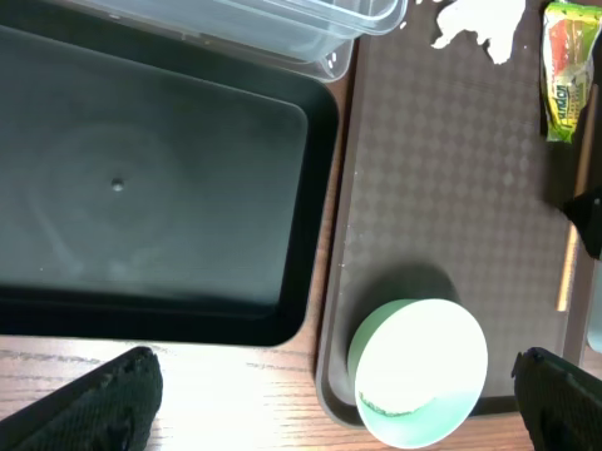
**Question:** Is the gap between the fingertips and the black tray at (134,149) smaller than 4 inches?
**Answer:** no

